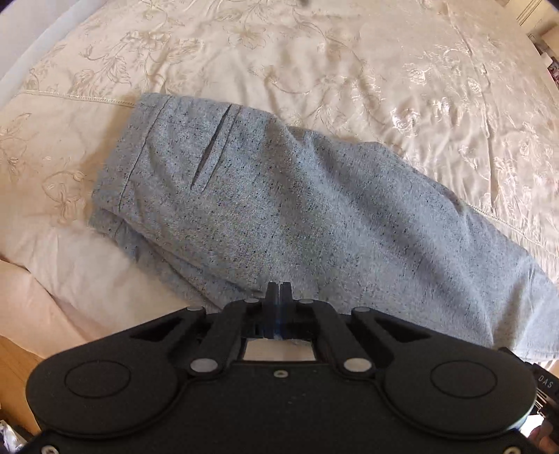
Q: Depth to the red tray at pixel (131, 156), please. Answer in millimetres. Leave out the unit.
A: red tray not found
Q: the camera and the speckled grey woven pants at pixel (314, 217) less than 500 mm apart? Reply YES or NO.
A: YES
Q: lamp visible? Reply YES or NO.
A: NO
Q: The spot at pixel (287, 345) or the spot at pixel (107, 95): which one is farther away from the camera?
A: spot at pixel (107, 95)
